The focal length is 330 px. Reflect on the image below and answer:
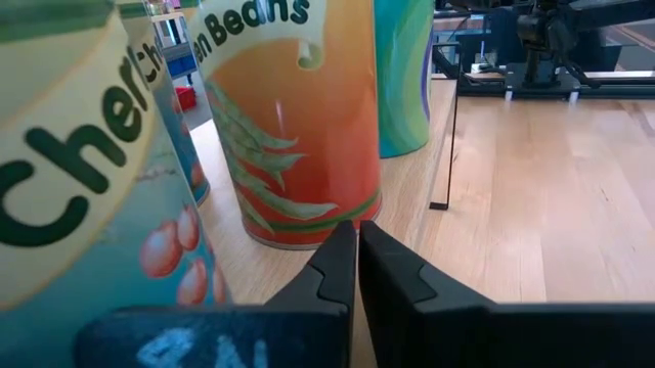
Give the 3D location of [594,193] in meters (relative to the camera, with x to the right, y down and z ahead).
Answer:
(0.306, 0.012, 0.373)

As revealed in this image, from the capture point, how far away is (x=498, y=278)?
0.954 ft

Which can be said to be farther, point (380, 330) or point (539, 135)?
point (539, 135)

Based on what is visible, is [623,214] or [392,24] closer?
[392,24]

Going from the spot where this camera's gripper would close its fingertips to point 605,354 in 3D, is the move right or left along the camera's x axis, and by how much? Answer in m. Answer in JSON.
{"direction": "right", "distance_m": 0.019}

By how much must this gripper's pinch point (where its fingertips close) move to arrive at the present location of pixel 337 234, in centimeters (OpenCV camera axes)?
(-0.7, -0.4, -1.8)

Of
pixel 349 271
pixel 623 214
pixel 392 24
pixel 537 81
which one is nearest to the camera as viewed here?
pixel 349 271

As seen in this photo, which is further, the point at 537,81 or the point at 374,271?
the point at 537,81

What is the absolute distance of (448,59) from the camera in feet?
2.278

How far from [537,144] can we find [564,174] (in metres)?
0.086

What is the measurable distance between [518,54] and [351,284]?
0.853 m

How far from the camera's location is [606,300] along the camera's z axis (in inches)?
10.25

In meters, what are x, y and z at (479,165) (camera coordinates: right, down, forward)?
(0.214, -0.025, 0.458)

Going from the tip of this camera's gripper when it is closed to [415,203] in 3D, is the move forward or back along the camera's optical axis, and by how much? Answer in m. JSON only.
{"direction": "forward", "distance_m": 0.056}

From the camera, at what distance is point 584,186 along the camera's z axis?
15.20 inches

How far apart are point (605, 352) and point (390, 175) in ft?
0.520

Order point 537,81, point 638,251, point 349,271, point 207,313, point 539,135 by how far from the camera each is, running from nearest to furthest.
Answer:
1. point 207,313
2. point 349,271
3. point 638,251
4. point 539,135
5. point 537,81

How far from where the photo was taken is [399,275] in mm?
71

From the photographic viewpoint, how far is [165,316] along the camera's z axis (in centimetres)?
3.4

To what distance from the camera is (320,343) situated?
1.35 inches

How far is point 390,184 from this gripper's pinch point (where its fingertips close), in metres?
0.080

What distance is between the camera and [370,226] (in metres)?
0.100

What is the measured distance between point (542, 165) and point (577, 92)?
29.2 centimetres

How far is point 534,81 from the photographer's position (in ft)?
2.128

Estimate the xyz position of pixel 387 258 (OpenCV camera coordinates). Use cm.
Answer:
(1.5, 1.8, 7.9)

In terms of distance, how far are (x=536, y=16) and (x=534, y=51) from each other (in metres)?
0.066

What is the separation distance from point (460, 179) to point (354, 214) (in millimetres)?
323
